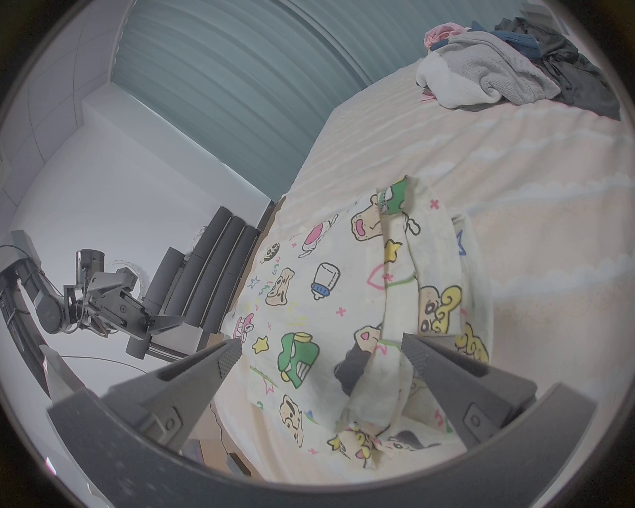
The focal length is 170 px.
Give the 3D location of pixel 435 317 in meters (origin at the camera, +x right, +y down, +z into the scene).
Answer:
(0.077, 0.041, 0.095)

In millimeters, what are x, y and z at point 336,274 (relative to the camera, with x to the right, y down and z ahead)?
(17, 18, 151)

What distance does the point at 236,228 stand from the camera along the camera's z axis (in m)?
1.764

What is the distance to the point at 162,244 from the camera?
1.246m

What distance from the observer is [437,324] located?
3.60 inches

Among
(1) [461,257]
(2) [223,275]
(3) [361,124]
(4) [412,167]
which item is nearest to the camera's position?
(1) [461,257]

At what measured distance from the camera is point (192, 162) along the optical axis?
1.424 m

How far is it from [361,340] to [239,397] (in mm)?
220

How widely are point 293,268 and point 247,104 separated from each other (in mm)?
1724

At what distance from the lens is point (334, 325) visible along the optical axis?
0.448 feet

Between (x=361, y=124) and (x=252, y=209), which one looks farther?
(x=252, y=209)

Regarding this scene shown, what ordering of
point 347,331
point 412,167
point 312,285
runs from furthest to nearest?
point 412,167 > point 312,285 > point 347,331

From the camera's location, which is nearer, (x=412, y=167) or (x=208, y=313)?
(x=412, y=167)

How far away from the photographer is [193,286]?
1350mm

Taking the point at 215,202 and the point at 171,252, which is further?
the point at 215,202

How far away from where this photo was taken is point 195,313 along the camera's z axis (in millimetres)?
1289

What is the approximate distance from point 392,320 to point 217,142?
2.130 meters

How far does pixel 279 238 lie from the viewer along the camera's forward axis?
1.280 ft

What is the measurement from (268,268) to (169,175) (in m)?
1.895

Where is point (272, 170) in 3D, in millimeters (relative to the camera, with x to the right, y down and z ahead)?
(-509, -942, 1776)

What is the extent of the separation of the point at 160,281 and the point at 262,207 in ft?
4.518

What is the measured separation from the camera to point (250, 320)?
201mm

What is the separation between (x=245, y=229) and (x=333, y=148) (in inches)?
63.61
